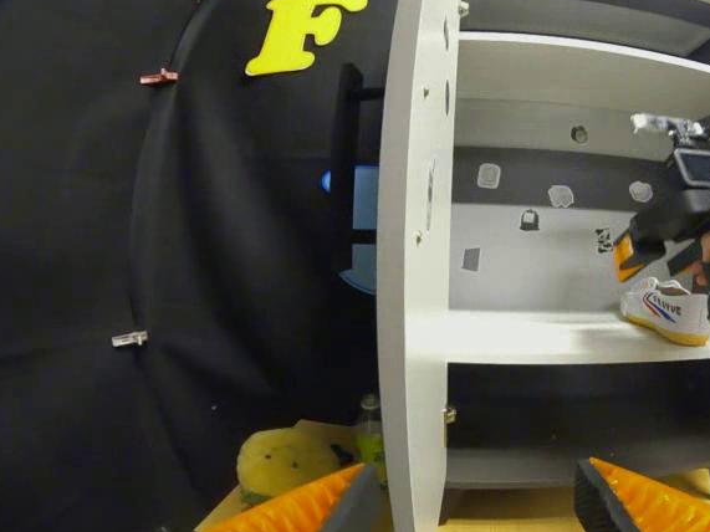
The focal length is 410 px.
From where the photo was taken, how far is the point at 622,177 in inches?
23.09

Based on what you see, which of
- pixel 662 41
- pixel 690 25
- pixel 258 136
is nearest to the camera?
pixel 690 25

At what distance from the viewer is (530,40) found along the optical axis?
0.390 m

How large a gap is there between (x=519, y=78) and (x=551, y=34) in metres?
0.219

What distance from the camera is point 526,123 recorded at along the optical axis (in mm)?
631

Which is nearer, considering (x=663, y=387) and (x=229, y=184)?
(x=663, y=387)

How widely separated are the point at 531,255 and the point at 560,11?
51.4 cm

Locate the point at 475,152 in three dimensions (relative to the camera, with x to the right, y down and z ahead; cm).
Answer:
(20.6, -23.6, 66.5)

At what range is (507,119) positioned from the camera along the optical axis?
63.9 cm

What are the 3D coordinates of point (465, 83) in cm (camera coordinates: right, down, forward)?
(15.8, -33.8, 56.5)

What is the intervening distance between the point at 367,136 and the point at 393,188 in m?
0.701

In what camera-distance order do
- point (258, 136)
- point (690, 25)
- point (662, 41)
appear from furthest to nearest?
1. point (258, 136)
2. point (662, 41)
3. point (690, 25)

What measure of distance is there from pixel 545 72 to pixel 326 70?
0.550m

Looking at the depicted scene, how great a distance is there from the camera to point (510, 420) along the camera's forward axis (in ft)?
1.878

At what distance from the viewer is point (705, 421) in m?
0.414

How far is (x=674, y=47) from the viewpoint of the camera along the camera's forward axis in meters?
0.467

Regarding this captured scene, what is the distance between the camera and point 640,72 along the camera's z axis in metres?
0.388

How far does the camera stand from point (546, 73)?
1.559 feet

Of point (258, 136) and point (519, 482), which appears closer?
point (519, 482)

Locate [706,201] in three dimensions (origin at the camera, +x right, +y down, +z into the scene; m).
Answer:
(0.311, -0.074, 0.251)

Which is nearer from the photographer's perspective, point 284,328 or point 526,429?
point 526,429

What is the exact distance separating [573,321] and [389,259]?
0.493 meters

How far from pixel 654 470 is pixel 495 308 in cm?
42.0
